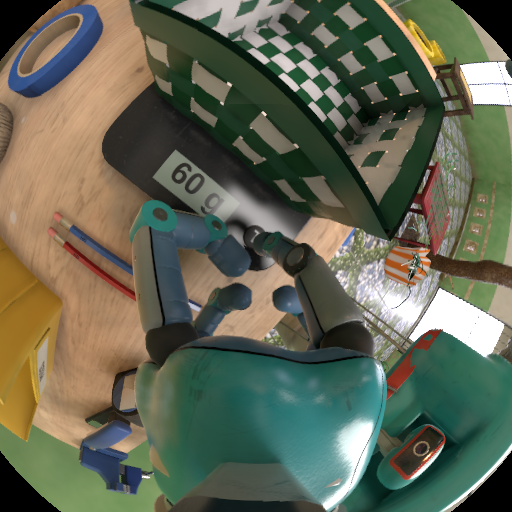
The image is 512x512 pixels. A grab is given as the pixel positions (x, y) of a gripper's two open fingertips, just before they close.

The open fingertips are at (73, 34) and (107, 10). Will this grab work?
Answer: Yes

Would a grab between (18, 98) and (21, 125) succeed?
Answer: No

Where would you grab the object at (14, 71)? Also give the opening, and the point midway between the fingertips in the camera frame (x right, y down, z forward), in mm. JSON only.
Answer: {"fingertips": [[63, 41], [114, 3]], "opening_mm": 66, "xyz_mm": [-170, -239, 25]}

